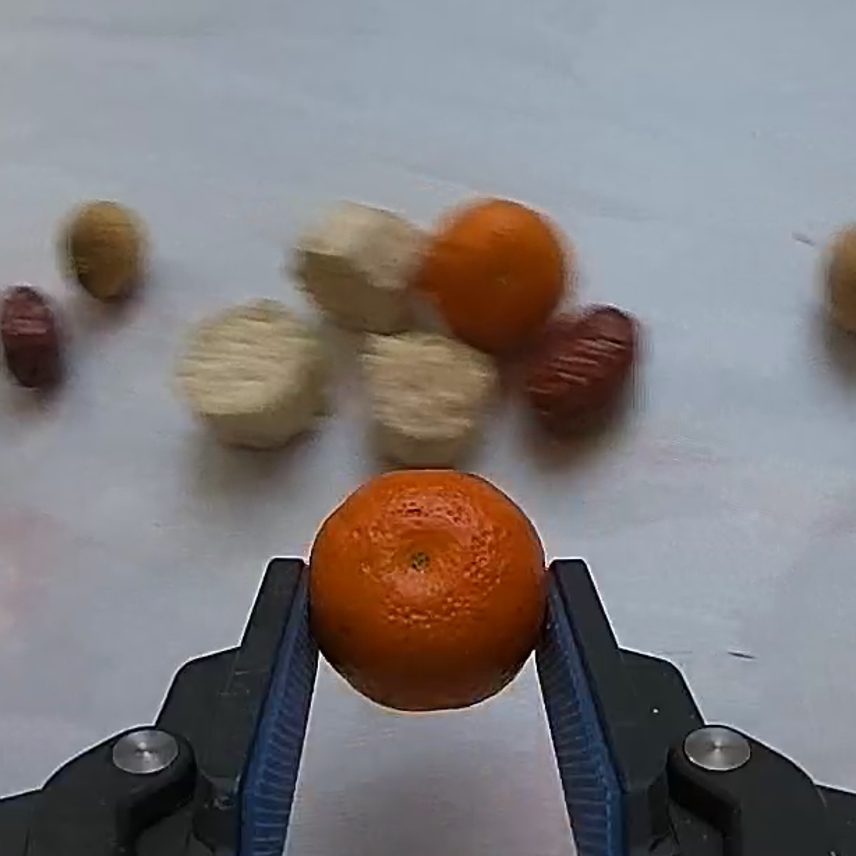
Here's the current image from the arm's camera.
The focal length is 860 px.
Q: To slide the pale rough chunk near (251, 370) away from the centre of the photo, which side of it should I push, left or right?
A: right
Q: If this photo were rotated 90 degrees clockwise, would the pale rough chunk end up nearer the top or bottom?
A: top
